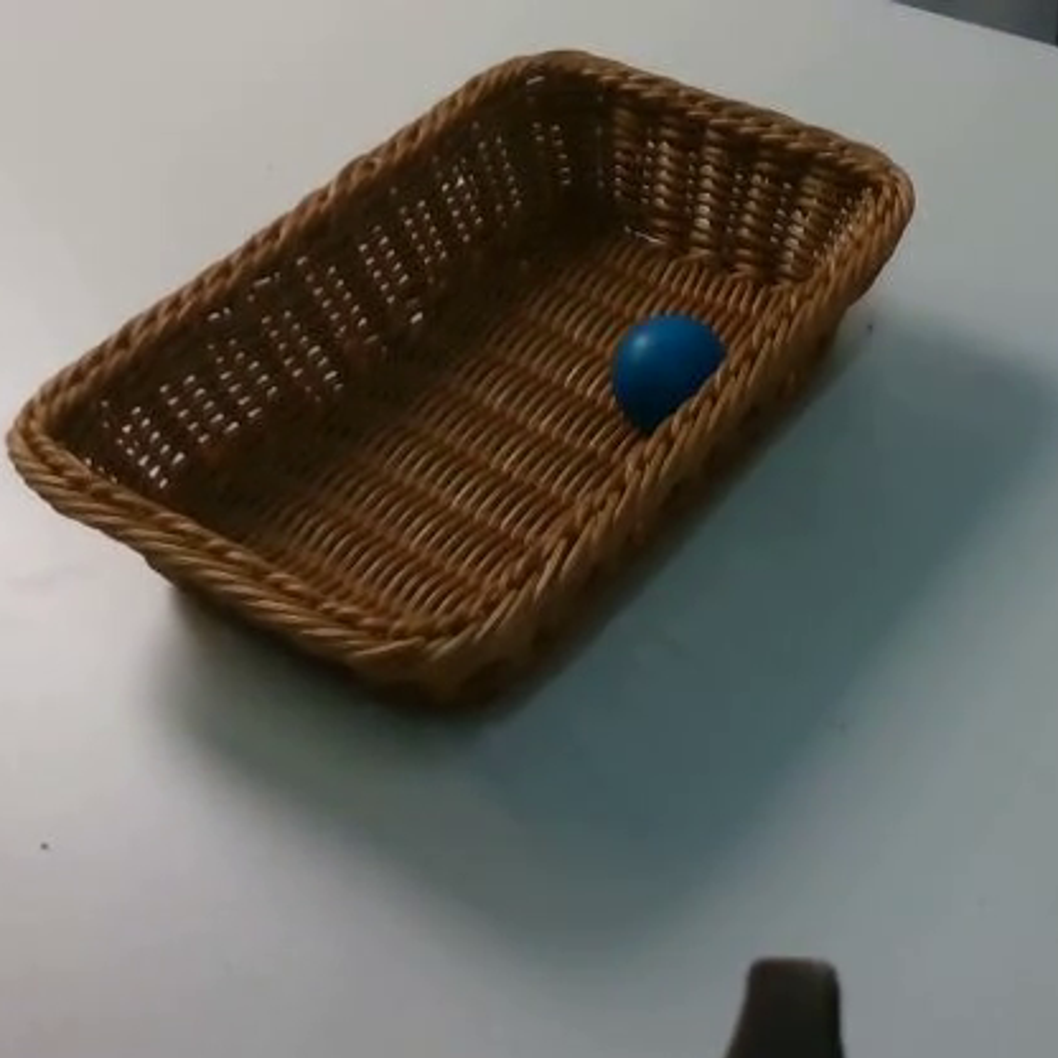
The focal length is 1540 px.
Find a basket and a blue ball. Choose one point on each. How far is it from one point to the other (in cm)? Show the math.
Basket: at (359, 433), depth ~ 58.0 cm
Blue ball: at (670, 354), depth ~ 54.8 cm
Offset across the image ~ 11.9 cm
Depth offset = 58.0 - 54.8 = 3.2 cm
Straight-line distance = sqrt(offset across the image**2 + depth offset**2) = sqrt(11.9**2 + 3.2**2) = 12.3 cm
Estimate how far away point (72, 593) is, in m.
0.542
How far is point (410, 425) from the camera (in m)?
0.582
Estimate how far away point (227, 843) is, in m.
0.471
